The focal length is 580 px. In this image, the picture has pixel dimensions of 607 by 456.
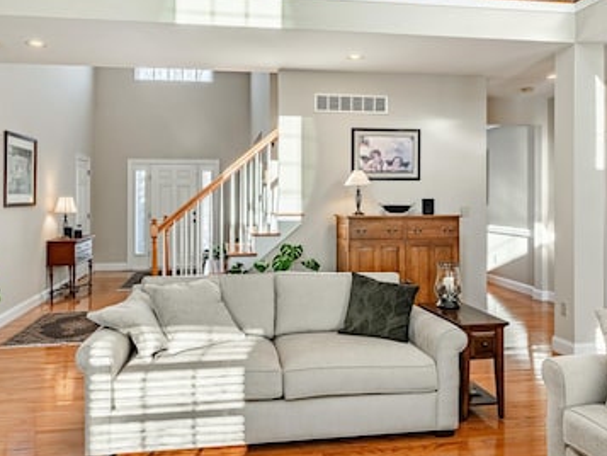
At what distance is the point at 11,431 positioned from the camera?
338cm

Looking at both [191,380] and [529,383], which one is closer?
[191,380]

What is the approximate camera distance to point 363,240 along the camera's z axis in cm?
553

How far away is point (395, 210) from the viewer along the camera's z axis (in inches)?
231

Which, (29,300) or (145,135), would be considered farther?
(145,135)

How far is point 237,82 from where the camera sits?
34.2ft

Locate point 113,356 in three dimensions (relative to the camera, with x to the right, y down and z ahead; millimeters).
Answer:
(-954, 641, 2933)

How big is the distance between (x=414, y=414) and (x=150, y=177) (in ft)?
26.8

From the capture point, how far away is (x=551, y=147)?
24.4ft

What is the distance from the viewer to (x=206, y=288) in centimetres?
361

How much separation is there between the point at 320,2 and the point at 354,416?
300 centimetres

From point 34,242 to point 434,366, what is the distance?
5632 mm

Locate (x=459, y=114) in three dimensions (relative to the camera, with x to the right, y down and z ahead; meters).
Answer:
(1.71, -1.24, 6.20)

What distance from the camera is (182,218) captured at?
550 cm

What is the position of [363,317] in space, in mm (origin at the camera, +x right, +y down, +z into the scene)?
(368, 547, 3564)

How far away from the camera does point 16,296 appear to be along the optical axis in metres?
6.45

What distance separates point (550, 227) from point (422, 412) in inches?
199

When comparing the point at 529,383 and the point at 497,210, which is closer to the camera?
the point at 529,383

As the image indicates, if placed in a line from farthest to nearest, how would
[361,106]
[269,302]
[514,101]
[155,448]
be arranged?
[514,101] → [361,106] → [269,302] → [155,448]

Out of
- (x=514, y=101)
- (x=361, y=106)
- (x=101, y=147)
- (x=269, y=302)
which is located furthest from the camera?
(x=101, y=147)

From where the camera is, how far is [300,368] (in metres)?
3.04

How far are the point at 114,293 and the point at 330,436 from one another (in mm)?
5560

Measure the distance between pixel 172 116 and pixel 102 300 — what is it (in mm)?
4131
